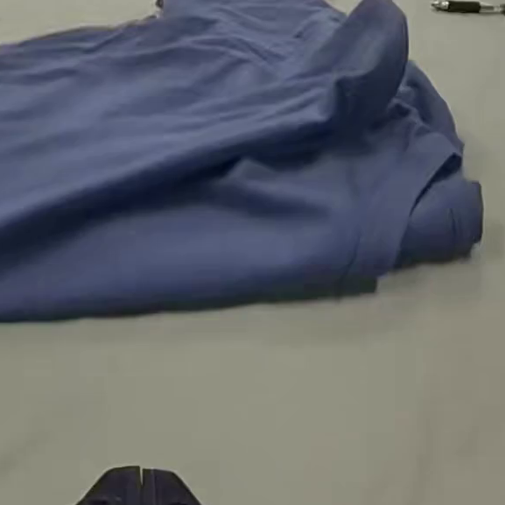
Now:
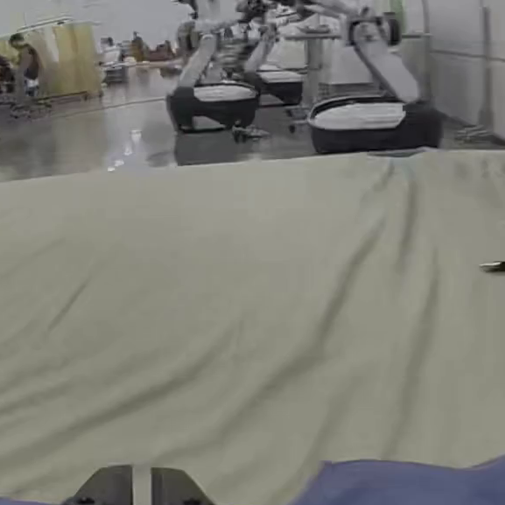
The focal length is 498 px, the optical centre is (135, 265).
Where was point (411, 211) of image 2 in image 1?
out of view
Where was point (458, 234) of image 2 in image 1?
out of view
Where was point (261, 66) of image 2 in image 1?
out of view
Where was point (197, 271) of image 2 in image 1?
[99, 11]
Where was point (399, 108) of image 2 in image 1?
out of view
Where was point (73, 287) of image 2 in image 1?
out of view
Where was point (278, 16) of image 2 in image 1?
out of view
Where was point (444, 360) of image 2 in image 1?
hidden
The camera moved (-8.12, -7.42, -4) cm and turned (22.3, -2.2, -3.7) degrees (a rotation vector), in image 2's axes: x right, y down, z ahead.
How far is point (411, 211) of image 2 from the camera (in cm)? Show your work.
Same point in image 1: out of view, so can't triangulate
Depth ≈ 67.1 cm
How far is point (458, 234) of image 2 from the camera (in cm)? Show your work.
Same point in image 1: out of view, so can't triangulate
Depth ≈ 57.8 cm
